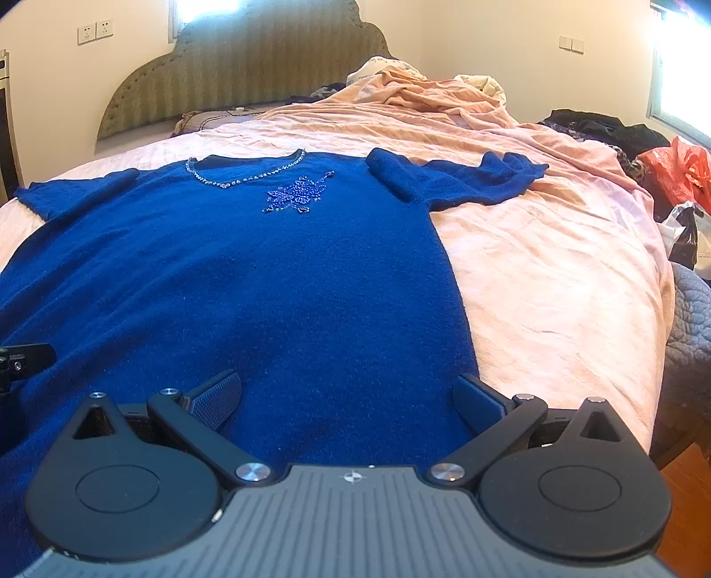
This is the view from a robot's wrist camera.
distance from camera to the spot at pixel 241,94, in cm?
The spot at pixel 241,94 sits about 137.5 centimetres away.

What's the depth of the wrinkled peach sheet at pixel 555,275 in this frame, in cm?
About 23.1 centimetres.

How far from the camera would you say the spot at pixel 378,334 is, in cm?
16.6 centimetres, roughly.

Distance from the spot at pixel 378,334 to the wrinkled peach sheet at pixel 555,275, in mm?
Best guess: 169 millimetres.

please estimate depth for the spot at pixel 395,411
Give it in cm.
13.0 centimetres from the camera.

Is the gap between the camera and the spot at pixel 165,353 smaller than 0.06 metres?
No.

